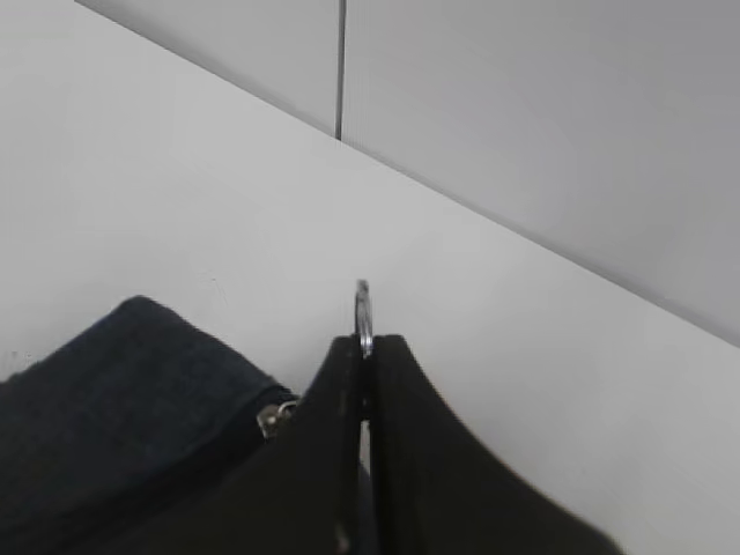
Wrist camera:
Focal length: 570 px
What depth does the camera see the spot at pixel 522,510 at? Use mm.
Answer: About 63 mm.
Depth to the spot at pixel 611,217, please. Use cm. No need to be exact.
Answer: About 37 cm.
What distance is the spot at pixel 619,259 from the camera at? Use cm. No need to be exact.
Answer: About 38 cm.
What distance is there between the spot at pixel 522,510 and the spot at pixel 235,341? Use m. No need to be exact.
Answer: About 0.31 m.
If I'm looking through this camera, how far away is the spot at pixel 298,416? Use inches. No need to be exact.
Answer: About 3 in.
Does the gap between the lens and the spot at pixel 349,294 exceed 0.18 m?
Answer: Yes.
